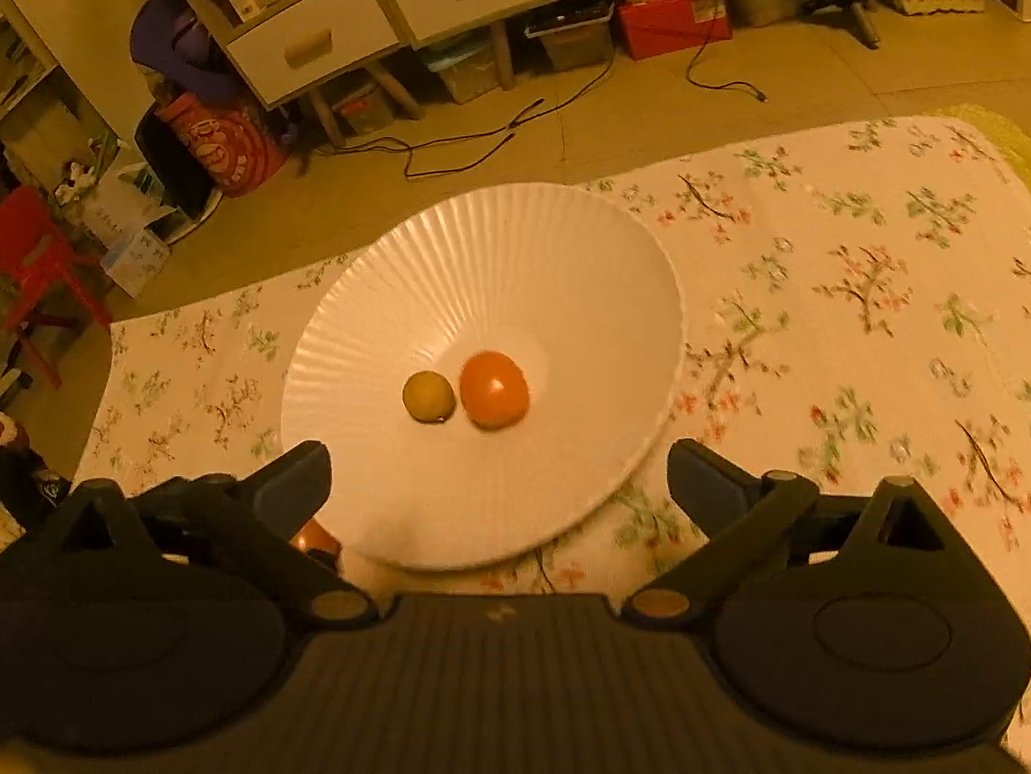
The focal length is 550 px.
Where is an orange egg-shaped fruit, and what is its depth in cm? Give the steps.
Location: (493, 389)
Edge pixels: (480, 352), (505, 427)
Apparent size = √((505 - 480)² + (427 - 352)²) = 79 px
Real size ≈ 3.6 cm
Depth = focal length × real size / apparent size = 550 × 3.6 / 79 = 25.1 cm
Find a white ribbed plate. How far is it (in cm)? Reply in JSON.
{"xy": [549, 276], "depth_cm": 28.4}
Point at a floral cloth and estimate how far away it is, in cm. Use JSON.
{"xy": [883, 296], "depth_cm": 21.5}
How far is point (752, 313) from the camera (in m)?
0.241
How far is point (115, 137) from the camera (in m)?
1.365
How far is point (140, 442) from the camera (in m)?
0.371
